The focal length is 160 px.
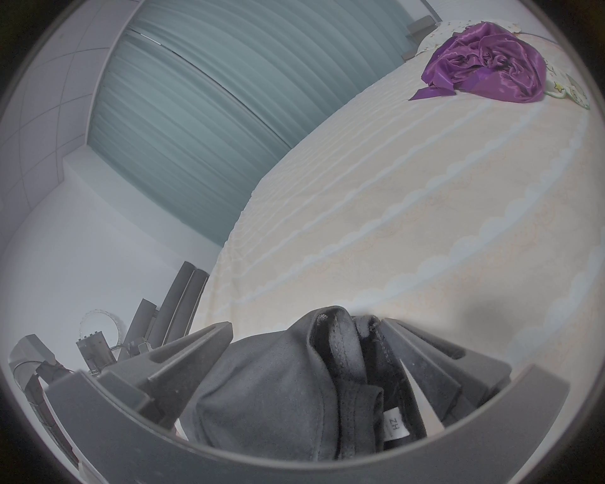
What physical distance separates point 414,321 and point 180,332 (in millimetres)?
2014

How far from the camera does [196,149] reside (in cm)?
131.6

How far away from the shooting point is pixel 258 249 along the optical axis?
0.365 meters

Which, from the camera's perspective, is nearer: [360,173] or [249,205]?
[360,173]

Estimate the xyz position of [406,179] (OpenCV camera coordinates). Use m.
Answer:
(0.122, -0.073, 0.164)

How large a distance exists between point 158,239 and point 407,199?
2283mm

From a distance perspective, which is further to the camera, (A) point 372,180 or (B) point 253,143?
(B) point 253,143

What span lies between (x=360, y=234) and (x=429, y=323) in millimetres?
112

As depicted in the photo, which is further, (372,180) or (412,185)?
(372,180)

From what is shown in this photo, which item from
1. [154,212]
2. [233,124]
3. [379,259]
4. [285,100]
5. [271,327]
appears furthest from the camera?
[154,212]

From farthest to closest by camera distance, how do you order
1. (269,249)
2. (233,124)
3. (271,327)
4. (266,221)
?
(233,124), (266,221), (269,249), (271,327)

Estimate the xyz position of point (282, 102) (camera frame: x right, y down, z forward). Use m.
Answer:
(-0.166, -1.152, 1.092)

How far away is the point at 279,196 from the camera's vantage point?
0.508 m

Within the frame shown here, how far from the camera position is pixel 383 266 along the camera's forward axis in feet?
0.434

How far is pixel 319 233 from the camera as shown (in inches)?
9.10

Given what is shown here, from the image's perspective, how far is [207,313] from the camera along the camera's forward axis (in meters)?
0.378

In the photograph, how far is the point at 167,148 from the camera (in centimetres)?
125.4

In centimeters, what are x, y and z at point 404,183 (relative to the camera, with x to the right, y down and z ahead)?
(11.8, -6.8, 16.5)

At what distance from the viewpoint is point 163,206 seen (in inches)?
67.31

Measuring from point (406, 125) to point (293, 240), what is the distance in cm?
29.3

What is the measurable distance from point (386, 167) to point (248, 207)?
0.810m

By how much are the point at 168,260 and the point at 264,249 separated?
6.774ft

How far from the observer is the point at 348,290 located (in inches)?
5.70
